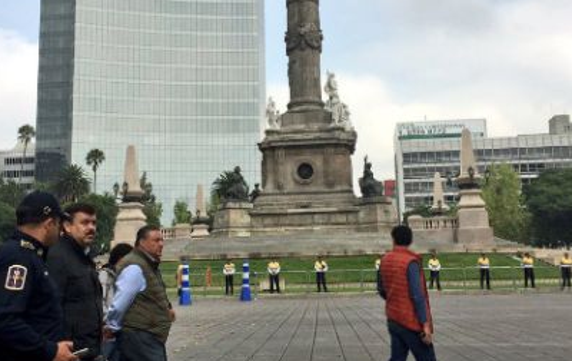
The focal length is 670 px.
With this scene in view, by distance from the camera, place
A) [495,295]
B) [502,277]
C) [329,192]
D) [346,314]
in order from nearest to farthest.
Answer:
[346,314] → [495,295] → [502,277] → [329,192]

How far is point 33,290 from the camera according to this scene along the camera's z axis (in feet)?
13.5

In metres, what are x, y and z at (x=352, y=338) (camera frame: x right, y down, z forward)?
(1.27, 3.01, 13.24)

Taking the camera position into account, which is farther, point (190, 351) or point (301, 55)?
point (301, 55)

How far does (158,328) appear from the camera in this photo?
20.2ft

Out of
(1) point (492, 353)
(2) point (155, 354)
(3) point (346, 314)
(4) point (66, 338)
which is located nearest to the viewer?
(4) point (66, 338)

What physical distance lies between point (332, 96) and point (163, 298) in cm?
4067

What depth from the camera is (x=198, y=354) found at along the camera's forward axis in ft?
38.6

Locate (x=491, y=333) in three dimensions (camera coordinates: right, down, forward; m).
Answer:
(4.13, 3.05, 14.00)

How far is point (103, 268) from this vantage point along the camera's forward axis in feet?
29.0

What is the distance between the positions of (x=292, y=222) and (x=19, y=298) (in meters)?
37.6

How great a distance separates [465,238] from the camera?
41638 mm

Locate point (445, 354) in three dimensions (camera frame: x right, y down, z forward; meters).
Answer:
(2.57, 2.79, 11.23)

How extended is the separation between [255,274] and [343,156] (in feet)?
41.0

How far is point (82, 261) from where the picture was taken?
17.1 feet

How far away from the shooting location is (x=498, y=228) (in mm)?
75474

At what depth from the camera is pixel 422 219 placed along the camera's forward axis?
151 ft

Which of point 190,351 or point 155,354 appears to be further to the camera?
point 190,351

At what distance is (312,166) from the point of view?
42.6 meters

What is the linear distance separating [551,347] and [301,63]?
33422mm

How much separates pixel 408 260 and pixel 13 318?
411 centimetres

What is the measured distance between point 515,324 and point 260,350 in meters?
6.65

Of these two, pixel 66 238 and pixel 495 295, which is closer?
pixel 66 238
